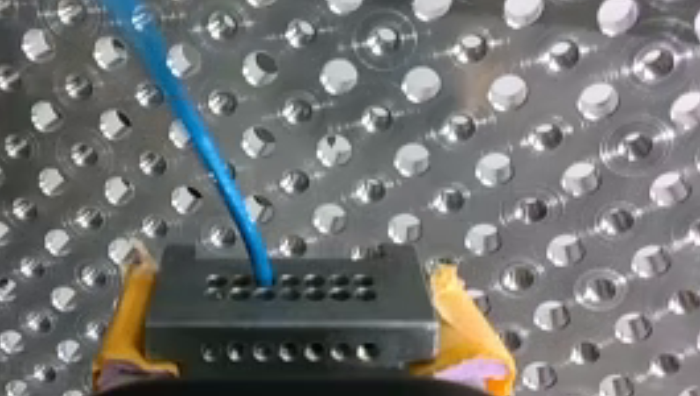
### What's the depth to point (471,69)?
I'd estimate 19.1 cm.

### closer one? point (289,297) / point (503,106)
Point (289,297), I think.

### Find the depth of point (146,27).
19.6 cm, roughly.

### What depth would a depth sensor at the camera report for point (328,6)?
Close to 18.8 cm.

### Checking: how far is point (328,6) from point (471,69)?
~3.7 cm

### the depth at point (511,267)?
It's 21.3 cm away.

